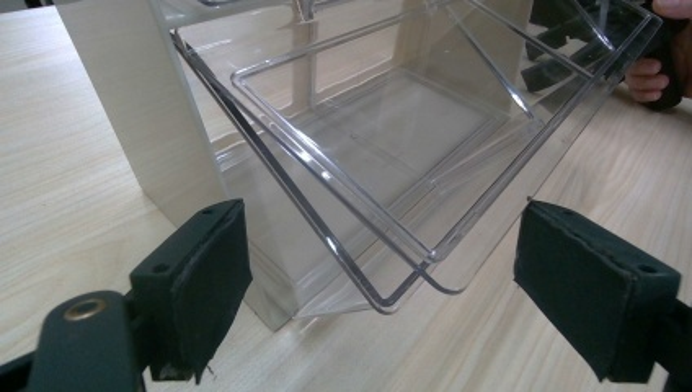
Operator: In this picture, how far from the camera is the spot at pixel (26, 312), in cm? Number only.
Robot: 16.0
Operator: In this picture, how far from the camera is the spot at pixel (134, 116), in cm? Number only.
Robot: 14.9
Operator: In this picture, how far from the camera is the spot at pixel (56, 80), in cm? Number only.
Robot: 28.8
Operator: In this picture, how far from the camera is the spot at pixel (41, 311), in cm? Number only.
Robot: 16.1
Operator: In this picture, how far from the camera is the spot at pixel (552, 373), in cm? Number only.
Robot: 16.4
